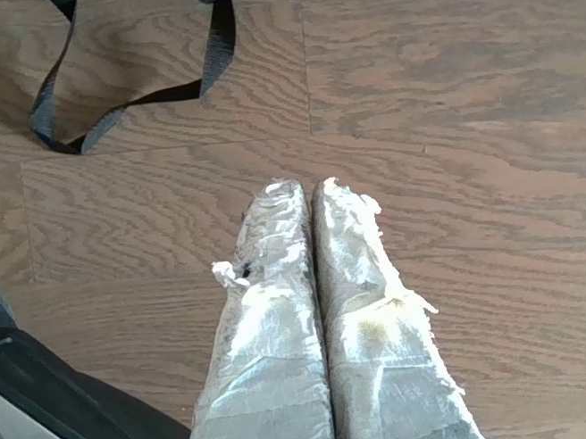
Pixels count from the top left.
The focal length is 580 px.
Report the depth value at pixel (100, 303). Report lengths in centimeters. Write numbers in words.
Fifty-nine centimetres.
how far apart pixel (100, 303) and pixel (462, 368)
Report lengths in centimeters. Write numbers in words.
Thirty-eight centimetres.
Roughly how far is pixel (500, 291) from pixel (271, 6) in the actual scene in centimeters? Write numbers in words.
Thirty-six centimetres.
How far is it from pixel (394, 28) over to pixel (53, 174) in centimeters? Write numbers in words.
Thirty-seven centimetres.
